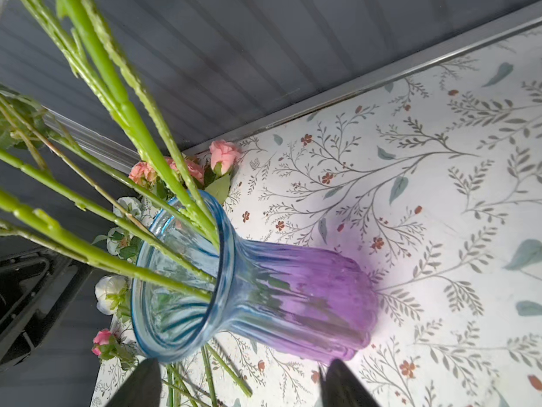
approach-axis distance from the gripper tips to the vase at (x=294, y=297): 4.2 inches
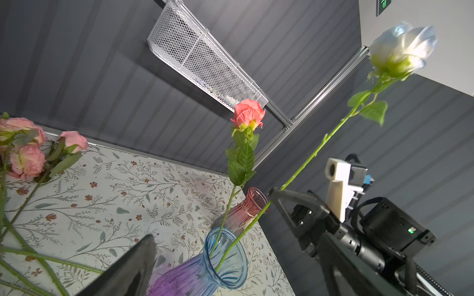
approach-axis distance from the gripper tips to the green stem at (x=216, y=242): 6.0 inches
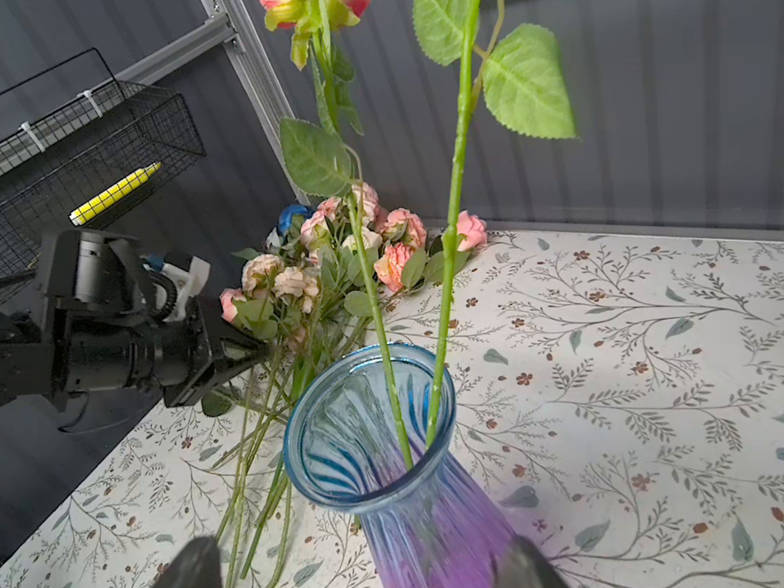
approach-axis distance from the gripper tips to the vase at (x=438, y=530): 5.0 inches
